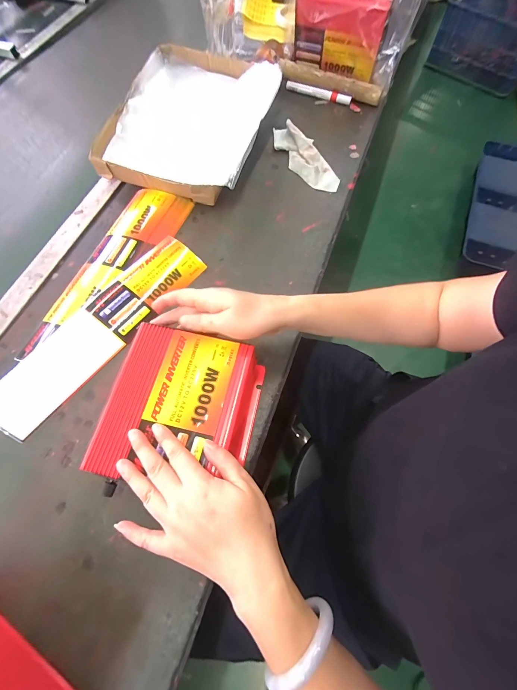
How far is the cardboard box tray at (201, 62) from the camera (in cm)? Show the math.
Edges: (186, 46), (150, 189)
Physical size across the line of sight ≈ 26.9 cm
Size in the image = sqrt((186 - 150)^2 + (189 - 46)^2) = 147 px
Focal length ≈ 300 px
Distance from the camera = focal length * physical size / size in the image = 300 * 26.9 / 147 = 54.9 cm
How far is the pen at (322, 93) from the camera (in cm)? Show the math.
Edges: (285, 85), (351, 101)
Physical size across the line of sight ≈ 14.3 cm
Size in the image = sqrt((351 - 285)^2 + (101 - 85)^2) = 68 px
Distance from the camera = focal length * physical size / size in the image = 300 * 14.3 / 68 = 63.1 cm
